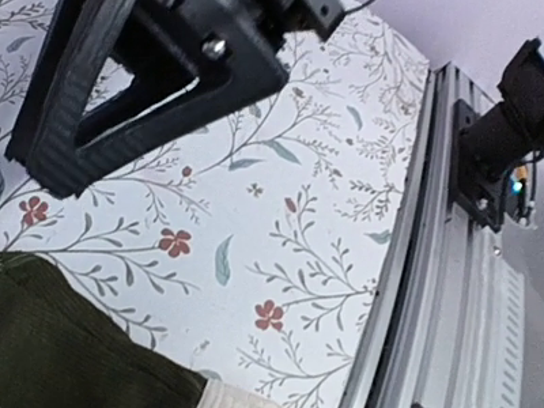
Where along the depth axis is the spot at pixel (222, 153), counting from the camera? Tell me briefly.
28.7 centimeters.
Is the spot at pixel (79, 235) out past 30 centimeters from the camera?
Nope.
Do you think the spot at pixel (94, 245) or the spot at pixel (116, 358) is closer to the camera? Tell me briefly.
I'd say the spot at pixel (116, 358).
